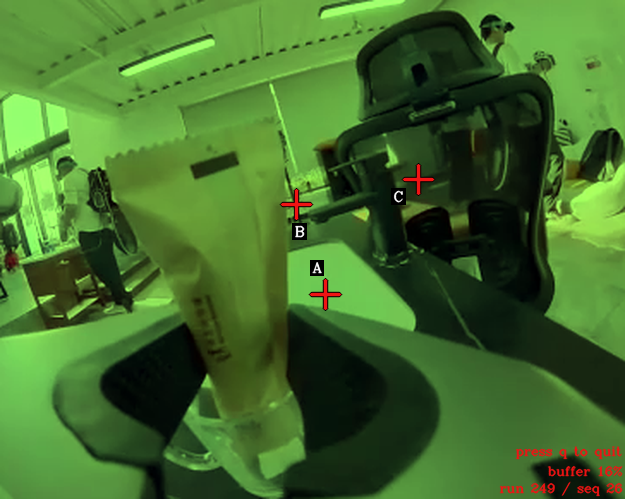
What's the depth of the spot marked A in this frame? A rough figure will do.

44 centimeters

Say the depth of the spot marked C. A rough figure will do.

62 centimeters

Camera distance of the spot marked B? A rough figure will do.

386 centimeters

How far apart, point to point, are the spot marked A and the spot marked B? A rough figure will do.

351 centimeters

